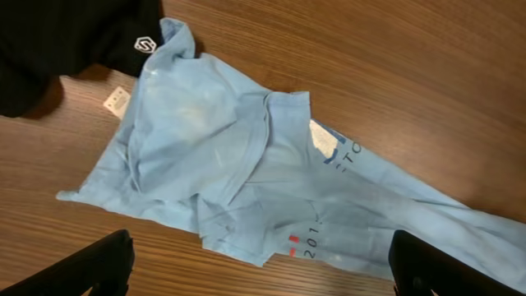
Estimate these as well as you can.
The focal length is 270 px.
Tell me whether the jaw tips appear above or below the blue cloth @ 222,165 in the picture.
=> below
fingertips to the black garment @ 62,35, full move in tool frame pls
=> 6.7 in left, 2.3 in up and 6.8 in forward
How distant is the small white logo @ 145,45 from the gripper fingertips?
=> 9.4 in
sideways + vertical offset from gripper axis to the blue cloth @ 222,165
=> 1.8 in left and 2.8 in down
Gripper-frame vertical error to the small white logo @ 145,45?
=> 1.9 in up
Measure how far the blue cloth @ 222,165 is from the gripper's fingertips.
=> 7.9 in
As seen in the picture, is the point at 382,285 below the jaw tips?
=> yes
